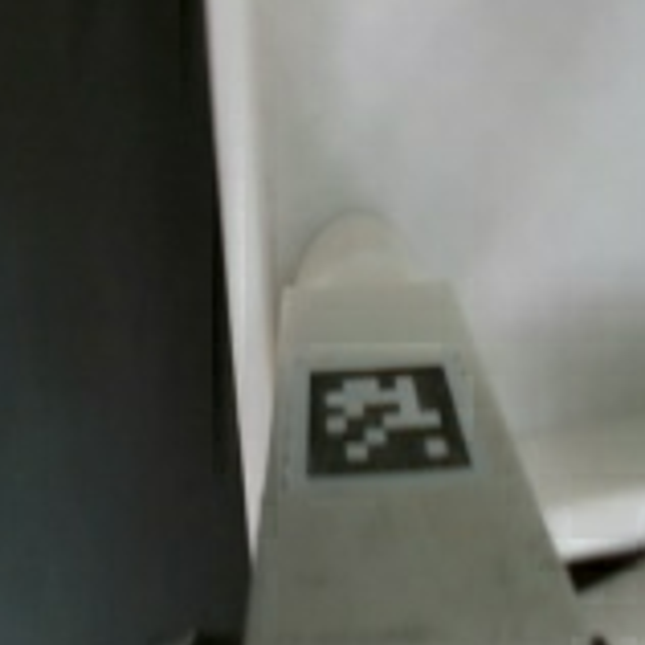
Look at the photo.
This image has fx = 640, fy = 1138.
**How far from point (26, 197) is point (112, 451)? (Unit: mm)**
Around 38 mm.

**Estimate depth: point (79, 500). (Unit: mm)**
Looks like 159 mm.

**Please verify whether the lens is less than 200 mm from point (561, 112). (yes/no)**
Yes.

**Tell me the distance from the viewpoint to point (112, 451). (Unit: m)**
Roughly 0.158 m.

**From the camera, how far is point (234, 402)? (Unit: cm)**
It's 15.7 cm away.

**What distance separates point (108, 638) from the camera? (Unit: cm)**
Around 16.5 cm.

